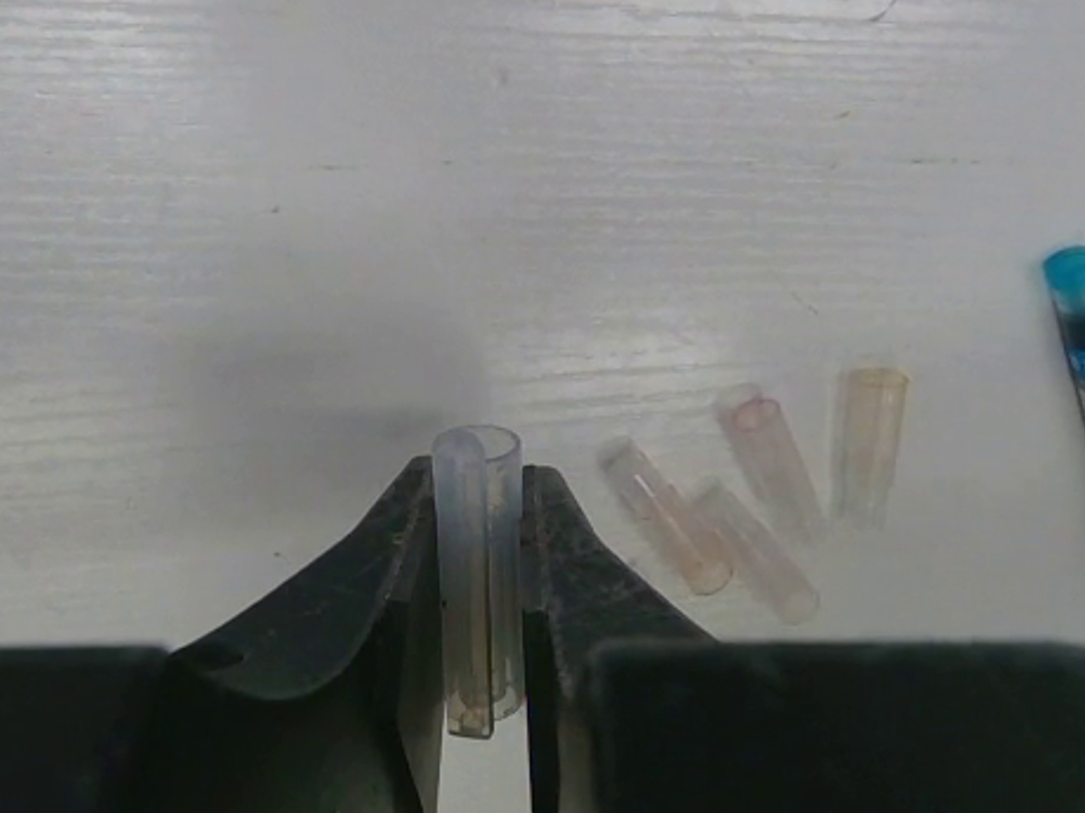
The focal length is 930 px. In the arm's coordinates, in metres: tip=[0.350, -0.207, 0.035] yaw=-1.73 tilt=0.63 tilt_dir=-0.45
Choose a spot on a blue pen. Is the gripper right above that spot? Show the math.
Blue pen: at (1076, 275)
Going straight down, the gripper lands at: (488, 477)
Offset right in the image ≈ 0.118 m
Offset up in the image ≈ 0.026 m
Image right, in the arm's axes = (cos(yaw), sin(yaw)) = (cos(-1.73), sin(-1.73)) = (-0.159, -0.987)
Image up, in the arm's axes = (-sin(yaw), cos(yaw)) = (0.987, -0.159)
Move = offset right × image right + offset up × image up = 0.118 × (-0.159, -0.987) + 0.026 × (0.987, -0.159) = (0.007, -0.121) m
Goal = tip + move = (0.350, -0.207) + (0.007, -0.121) = (0.357, -0.328) m
Length of the move = √(0.007² + (-0.121)²) = 0.121 m
Lined up (within 0.02 m)? 0.121 ≥ 0.02, so no
